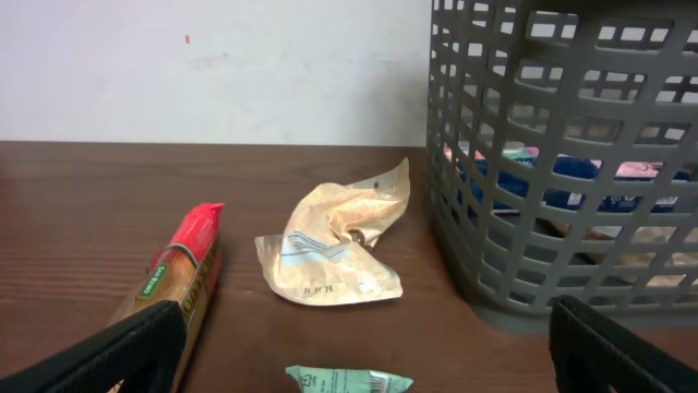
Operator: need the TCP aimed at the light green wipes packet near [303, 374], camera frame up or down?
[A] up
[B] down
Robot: [B] down
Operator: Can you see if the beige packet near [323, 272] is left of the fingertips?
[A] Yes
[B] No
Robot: [A] Yes
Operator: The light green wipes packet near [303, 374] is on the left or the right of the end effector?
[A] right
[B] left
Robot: [B] left
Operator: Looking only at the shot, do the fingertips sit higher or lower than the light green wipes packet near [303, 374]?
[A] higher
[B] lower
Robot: [A] higher
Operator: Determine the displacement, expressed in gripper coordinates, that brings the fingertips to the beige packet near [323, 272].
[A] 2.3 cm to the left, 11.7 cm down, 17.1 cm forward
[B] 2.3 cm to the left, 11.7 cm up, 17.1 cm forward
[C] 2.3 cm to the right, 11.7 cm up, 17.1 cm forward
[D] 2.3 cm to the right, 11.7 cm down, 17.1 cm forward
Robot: [A] 2.3 cm to the left, 11.7 cm down, 17.1 cm forward
